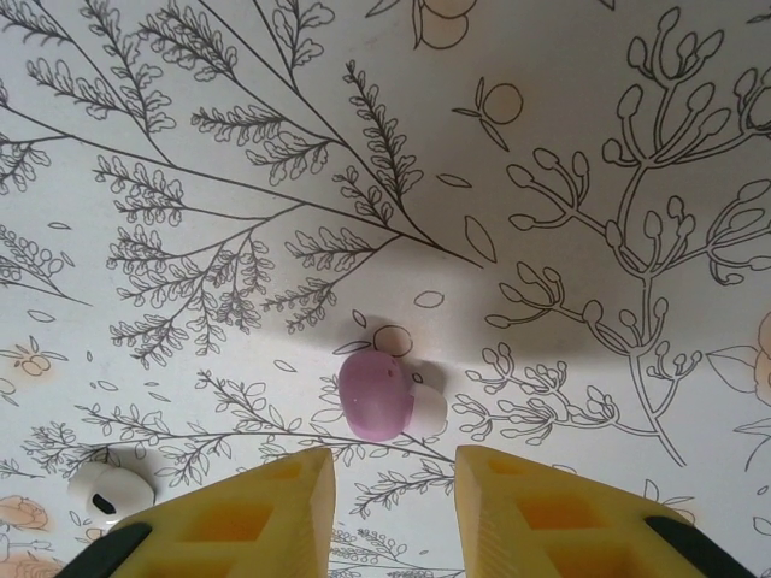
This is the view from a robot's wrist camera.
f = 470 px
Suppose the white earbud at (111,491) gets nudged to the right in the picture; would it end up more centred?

Yes

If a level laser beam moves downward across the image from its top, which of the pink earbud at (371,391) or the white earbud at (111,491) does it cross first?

The pink earbud

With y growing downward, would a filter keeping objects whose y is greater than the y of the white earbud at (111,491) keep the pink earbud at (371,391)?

No

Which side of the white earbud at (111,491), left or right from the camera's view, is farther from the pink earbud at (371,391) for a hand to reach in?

Left

